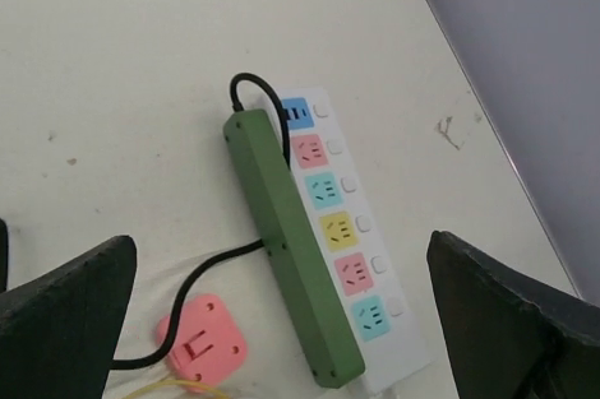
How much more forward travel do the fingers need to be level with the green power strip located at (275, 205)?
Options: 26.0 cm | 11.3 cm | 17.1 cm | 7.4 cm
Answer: 17.1 cm
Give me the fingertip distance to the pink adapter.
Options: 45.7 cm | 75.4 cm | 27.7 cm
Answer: 27.7 cm
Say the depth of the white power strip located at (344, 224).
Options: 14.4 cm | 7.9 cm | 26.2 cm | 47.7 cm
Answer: 47.7 cm
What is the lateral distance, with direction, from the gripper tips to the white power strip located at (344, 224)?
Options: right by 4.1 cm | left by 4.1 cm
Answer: right by 4.1 cm
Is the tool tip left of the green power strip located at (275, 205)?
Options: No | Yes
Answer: No
